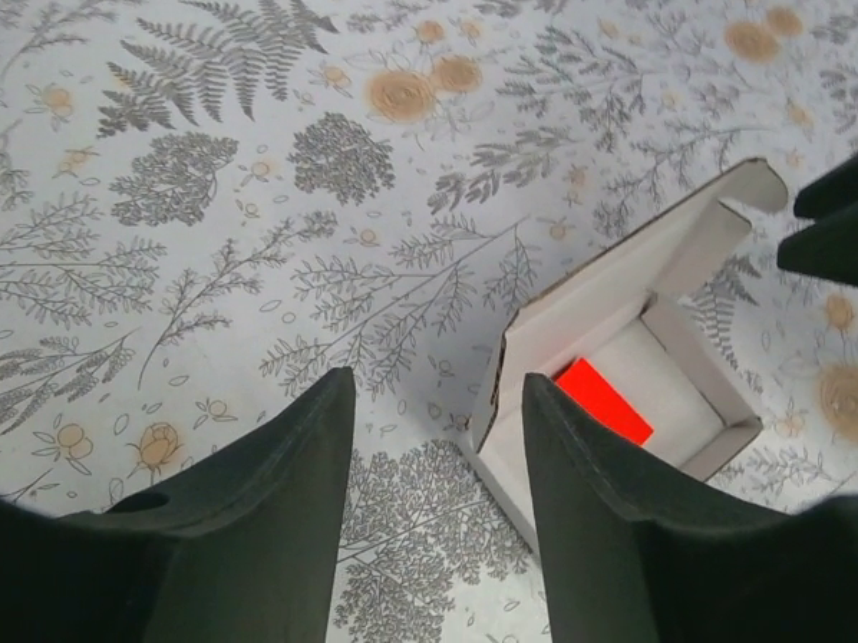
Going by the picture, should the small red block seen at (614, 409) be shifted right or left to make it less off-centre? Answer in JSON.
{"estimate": "left"}
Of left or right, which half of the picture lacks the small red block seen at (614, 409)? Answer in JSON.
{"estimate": "left"}
